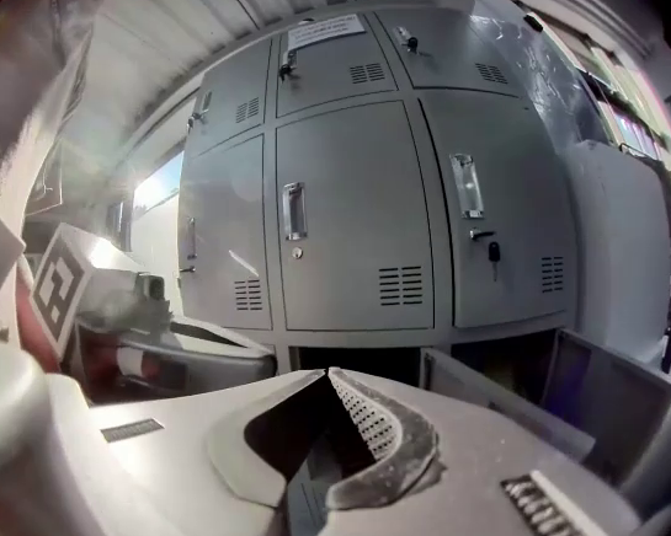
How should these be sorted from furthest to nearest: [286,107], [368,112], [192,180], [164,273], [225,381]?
[164,273] > [192,180] > [286,107] > [368,112] > [225,381]

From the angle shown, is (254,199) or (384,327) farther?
(254,199)

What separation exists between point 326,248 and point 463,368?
0.888ft

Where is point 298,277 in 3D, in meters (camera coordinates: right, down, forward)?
(-0.065, 0.016, 0.325)

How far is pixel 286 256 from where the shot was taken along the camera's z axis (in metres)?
0.331

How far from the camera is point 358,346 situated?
0.301 m

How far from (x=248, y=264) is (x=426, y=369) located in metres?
0.381

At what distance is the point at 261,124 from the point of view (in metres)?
0.346

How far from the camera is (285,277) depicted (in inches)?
13.04

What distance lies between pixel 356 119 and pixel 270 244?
0.940 feet

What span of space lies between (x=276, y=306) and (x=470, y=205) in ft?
1.217

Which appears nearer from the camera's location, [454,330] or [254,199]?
[454,330]

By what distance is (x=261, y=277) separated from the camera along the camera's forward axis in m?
0.343

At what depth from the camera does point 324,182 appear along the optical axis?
0.314m

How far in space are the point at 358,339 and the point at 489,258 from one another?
0.236m

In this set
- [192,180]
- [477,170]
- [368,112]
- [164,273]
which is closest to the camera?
[477,170]

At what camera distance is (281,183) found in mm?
333

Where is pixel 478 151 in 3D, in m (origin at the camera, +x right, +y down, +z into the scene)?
(0.242, -0.199, 0.245)

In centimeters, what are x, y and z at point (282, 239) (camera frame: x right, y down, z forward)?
(-9.7, -5.4, 33.2)

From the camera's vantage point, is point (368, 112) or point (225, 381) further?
point (368, 112)

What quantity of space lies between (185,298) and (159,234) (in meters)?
1.836

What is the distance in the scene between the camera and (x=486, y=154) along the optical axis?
242 mm

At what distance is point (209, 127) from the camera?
386 mm
